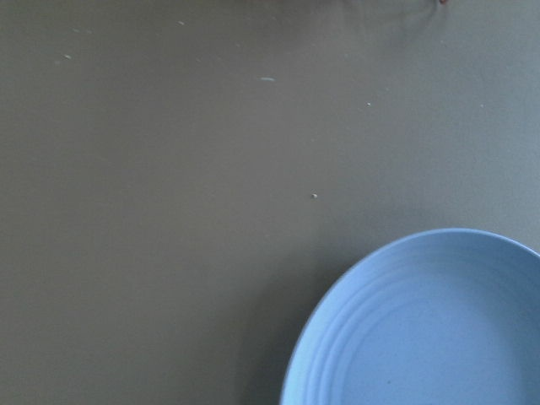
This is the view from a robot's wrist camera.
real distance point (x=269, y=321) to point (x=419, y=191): 139 mm
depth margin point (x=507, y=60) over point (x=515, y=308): 41 mm
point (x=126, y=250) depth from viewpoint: 241 mm
